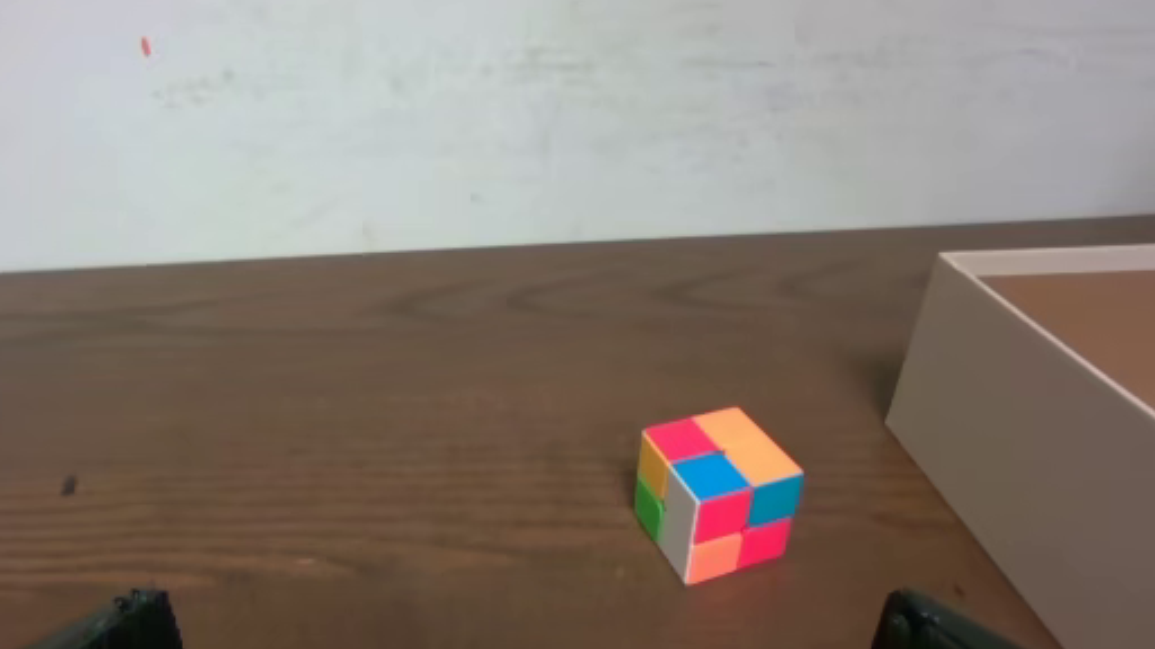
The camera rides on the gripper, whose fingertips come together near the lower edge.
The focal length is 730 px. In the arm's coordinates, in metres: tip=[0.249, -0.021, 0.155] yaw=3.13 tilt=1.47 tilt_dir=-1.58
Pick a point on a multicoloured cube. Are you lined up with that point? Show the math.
Multicoloured cube: pixel (719, 481)
Spot straight below the gripper: below the image
Error right in the image ≈ 0.082 m
Error up in the image ≈ 0.161 m
Image right, in the arm's axes = (cos(yaw), sin(yaw)) = (cos(3.13), sin(3.13)) = (-1.000, 0.012)
Image up, in the arm's axes = (-sin(yaw), cos(yaw)) = (-0.012, -1.000)
Move = error right · image right + error up · image up = 0.082 · (-1.000, 0.012) + 0.161 · (-0.012, -1.000) = (-0.084, -0.160) m
Target = tip + move = (0.249, -0.021) + (-0.084, -0.160) = (0.165, -0.181) m
Distance to move = √((-0.084)² + (-0.160)²) = 0.181 m
Lined up (within 0.02 m)? 0.181 ≥ 0.02, so no
